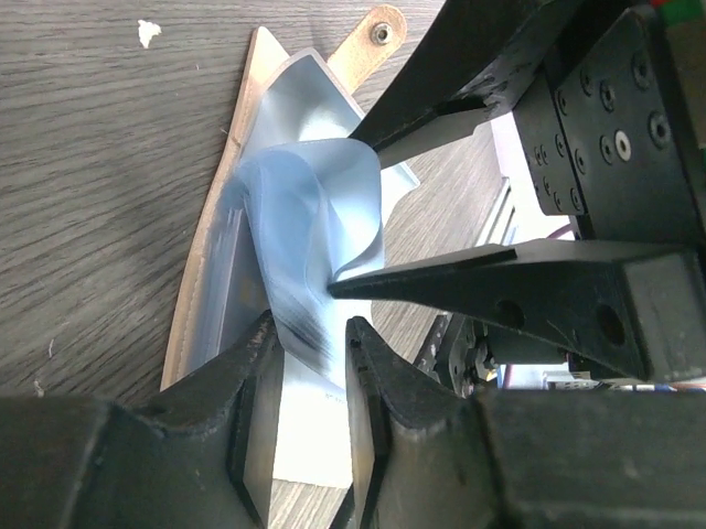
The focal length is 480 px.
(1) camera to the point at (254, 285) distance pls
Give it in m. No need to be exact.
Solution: 0.15 m
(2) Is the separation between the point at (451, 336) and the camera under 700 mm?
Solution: Yes
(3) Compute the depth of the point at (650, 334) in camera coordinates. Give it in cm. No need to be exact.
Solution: 8 cm
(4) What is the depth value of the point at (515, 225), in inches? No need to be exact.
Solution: 26 in
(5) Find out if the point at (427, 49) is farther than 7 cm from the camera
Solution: Yes
